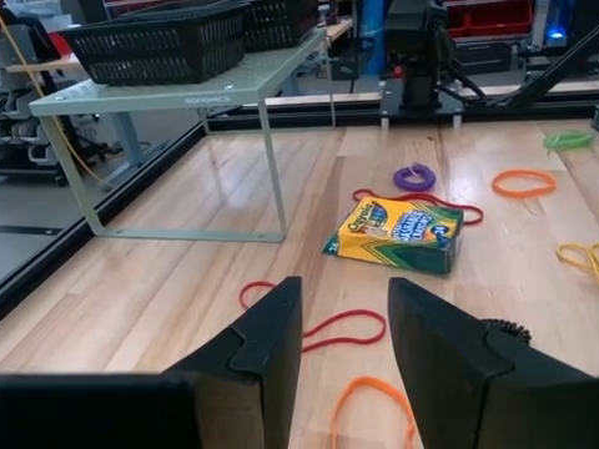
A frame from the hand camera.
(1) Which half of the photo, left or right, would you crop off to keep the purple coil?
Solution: left
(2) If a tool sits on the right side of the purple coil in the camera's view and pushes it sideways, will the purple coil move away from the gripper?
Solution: no
